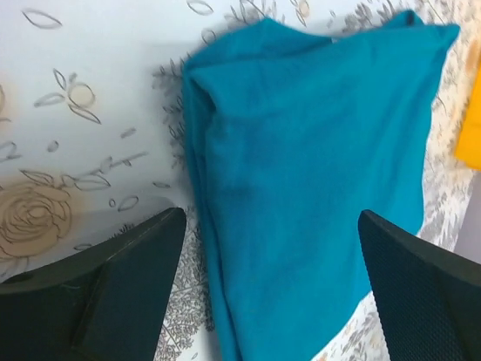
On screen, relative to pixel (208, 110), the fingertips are lower.
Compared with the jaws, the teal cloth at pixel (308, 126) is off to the right.
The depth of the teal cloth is 178 mm.
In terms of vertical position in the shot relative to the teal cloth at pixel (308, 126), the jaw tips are further down.
